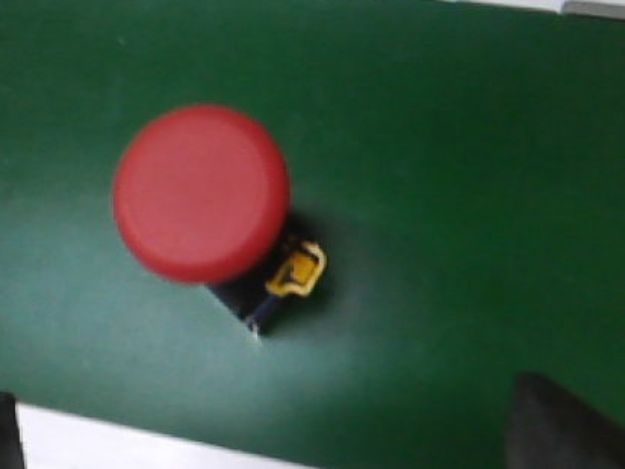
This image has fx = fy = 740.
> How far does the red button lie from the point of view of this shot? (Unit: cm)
16
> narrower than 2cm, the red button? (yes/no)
No.
